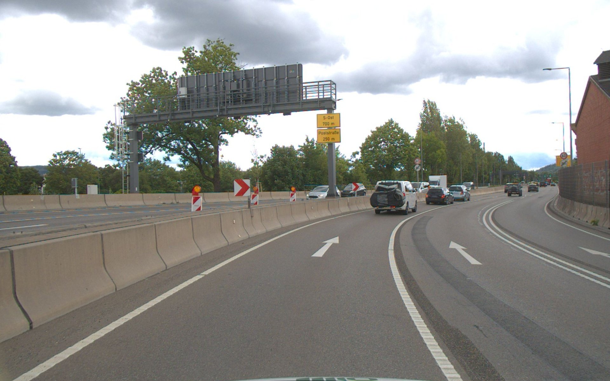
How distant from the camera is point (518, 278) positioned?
9488 millimetres

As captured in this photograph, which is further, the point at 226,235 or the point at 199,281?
the point at 226,235

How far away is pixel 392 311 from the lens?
659 centimetres

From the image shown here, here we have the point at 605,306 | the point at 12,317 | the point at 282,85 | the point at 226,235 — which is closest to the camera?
the point at 12,317

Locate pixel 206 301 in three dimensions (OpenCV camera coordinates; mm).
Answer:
(-1383, 1461, 6878)

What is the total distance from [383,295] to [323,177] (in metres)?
59.9

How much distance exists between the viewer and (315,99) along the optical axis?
98.9 ft

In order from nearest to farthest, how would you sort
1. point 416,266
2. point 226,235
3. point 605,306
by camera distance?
point 605,306
point 416,266
point 226,235

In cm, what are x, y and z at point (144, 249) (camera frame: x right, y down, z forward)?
(-283, 100, 875)

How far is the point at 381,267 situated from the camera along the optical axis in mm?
10311

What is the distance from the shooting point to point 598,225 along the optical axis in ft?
77.0

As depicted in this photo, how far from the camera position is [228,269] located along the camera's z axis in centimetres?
963

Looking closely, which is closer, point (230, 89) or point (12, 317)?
point (12, 317)

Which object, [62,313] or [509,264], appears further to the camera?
[509,264]

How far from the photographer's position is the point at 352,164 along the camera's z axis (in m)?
78.7

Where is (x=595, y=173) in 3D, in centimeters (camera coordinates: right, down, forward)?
(1426, -68, 2559)

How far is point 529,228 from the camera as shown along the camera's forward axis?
21.3 m

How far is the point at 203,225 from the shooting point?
468 inches

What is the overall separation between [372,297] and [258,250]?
17.8 feet

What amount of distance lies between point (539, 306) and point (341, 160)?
7169 cm

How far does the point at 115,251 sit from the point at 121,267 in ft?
0.93

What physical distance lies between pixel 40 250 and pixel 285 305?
9.94ft

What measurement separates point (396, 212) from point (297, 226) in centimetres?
1243
